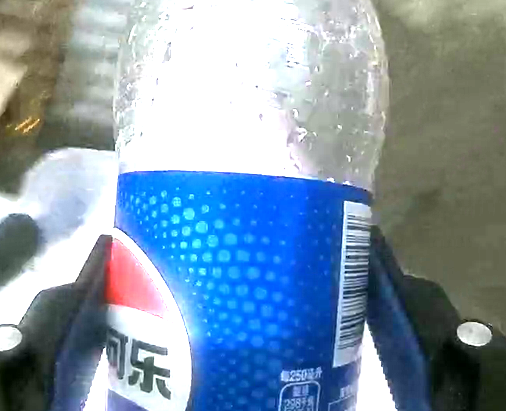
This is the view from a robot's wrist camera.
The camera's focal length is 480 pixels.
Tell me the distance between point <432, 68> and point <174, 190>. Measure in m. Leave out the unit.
0.821
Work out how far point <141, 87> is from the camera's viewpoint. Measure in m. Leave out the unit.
0.102
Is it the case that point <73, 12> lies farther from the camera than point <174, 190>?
yes
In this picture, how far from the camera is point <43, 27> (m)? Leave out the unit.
2.285
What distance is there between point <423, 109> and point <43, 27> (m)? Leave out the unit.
2.196
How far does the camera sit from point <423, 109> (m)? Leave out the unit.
0.817
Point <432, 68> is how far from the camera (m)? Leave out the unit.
0.803
